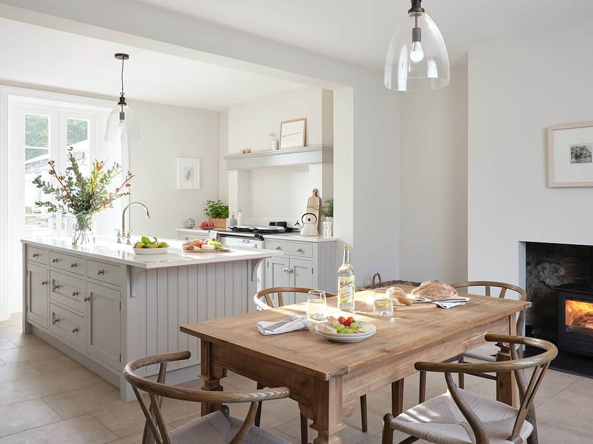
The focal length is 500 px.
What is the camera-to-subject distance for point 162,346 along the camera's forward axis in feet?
11.0

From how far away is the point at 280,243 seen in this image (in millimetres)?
5135

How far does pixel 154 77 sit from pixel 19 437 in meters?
3.70

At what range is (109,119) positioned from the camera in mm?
4356

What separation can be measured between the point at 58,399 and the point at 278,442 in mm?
2112

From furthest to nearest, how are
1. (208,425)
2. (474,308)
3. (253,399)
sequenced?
1. (474,308)
2. (208,425)
3. (253,399)

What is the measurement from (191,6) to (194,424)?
8.91 ft

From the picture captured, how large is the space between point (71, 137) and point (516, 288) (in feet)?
17.5

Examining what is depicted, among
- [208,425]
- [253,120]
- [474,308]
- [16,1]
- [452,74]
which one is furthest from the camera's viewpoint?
[253,120]

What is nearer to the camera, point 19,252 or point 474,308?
point 474,308

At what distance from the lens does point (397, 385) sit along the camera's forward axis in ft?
8.29

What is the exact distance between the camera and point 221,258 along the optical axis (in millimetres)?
3448

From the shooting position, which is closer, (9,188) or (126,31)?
(126,31)

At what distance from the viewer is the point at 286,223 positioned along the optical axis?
6.04 meters

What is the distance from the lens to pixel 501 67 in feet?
13.4

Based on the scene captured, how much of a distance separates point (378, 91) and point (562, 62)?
5.80ft

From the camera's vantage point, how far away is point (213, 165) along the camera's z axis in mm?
7190

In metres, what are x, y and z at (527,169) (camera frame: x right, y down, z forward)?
(1.83, -0.42, 3.95)

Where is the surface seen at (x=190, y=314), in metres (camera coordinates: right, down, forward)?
(-0.73, 0.64, 3.49)

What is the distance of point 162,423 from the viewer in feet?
5.00

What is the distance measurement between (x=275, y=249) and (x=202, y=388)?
3366 mm

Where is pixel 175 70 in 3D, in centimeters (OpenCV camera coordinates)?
(-119, -150, 499)

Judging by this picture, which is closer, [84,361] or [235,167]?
[84,361]
